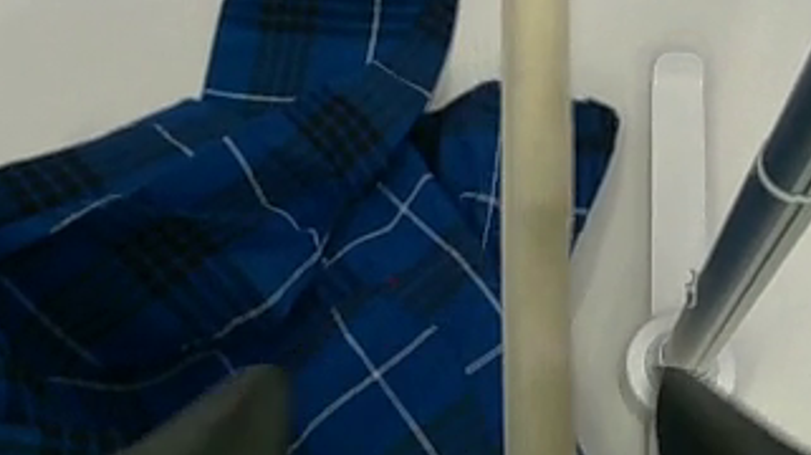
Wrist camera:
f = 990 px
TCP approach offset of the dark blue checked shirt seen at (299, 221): 10.2 in
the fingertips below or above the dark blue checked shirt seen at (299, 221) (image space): below
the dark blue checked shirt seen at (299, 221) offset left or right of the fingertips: left: 3.4 in
